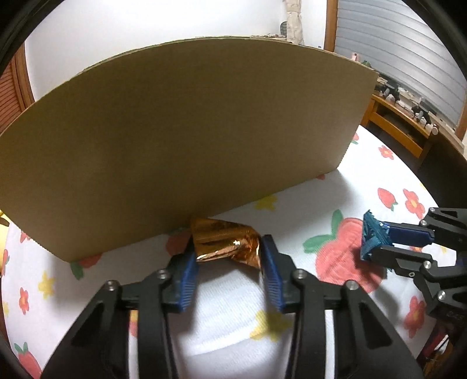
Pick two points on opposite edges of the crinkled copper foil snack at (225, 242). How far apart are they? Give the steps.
Physical size ≈ 2.5 cm
Endpoints: (223, 258), (228, 221)
Size in the image = √((228 - 223)² + (258 - 221)²) = 37 px
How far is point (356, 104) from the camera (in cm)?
10.5
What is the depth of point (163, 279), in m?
0.073
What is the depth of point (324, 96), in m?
0.089
